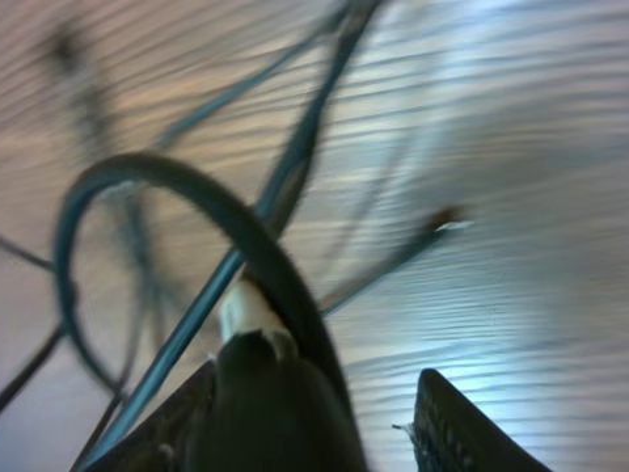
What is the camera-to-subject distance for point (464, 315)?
208 millimetres

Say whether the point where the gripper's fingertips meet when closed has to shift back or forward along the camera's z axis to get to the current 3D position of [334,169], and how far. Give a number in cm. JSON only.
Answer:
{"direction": "forward", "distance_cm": 11.2}

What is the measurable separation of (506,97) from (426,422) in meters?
0.140

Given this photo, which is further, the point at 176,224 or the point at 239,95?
the point at 176,224

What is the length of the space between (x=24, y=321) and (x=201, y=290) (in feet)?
0.593

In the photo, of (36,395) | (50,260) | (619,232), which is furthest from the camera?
(36,395)

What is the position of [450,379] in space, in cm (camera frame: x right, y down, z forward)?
(7.2, 7.6, 22.2)

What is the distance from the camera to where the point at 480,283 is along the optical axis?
0.200 metres

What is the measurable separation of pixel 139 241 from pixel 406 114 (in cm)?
17.5

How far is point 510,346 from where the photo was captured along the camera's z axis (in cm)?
20.5

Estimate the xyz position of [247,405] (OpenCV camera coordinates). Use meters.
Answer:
(-0.011, 0.028, 0.070)

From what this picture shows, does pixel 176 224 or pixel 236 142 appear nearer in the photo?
pixel 236 142

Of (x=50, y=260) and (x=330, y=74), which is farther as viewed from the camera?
(x=50, y=260)

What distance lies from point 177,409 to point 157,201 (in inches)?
7.66

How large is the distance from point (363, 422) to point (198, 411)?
0.203 m

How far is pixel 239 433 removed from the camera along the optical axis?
0.213 feet

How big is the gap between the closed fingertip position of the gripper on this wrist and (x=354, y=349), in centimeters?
14.6

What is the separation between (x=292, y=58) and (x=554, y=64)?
4.36 inches

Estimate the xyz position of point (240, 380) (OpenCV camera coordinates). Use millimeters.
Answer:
(-13, 26, 76)

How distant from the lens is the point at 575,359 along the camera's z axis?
19.6cm

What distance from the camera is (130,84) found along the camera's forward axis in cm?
22.9

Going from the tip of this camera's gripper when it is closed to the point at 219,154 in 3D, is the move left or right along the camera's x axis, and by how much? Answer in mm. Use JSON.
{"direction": "left", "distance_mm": 54}

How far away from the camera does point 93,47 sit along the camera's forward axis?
229mm

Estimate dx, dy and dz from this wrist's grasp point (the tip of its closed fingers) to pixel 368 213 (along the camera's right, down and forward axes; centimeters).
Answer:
(2.3, -4.6, 11.3)

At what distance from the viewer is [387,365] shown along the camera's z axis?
233mm

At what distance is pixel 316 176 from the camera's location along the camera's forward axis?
21.1cm

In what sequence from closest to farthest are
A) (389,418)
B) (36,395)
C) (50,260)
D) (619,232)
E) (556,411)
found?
(619,232), (556,411), (389,418), (50,260), (36,395)
